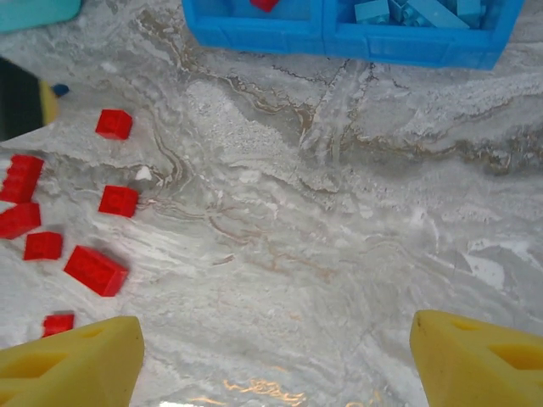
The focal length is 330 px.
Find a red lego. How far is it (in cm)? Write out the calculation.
Pixel: (95, 270)
Opposite edges: (71, 256), (121, 287)
Apparent size = √((121 - 71)² + (287 - 256)²) = 59 px
True size ≈ 6.6 cm
Depth = focal length × true size / apparent size = 330 × 6.6 / 59 = 36.9 cm
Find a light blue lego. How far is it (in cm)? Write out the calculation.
Pixel: (377, 13)
Opposite edges: (355, 12), (389, 12)
Apparent size = 389 - 355 = 34 px
True size ≈ 3.3 cm
Depth = focal length × true size / apparent size = 330 × 3.3 / 34 = 32.0 cm
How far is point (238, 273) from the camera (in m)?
0.33
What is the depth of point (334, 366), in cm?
28.7
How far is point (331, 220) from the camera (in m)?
0.32
